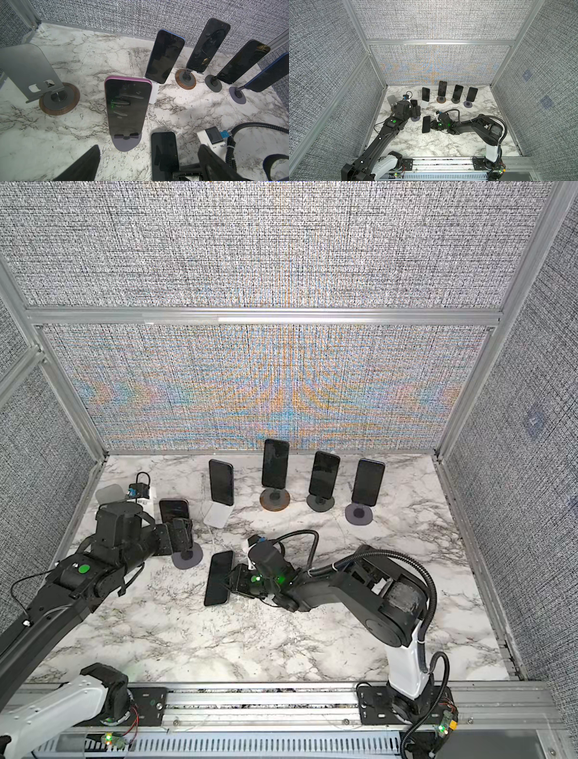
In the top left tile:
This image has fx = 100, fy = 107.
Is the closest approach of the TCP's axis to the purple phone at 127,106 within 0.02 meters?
No.
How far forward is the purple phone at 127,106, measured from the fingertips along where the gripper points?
3.4 inches.
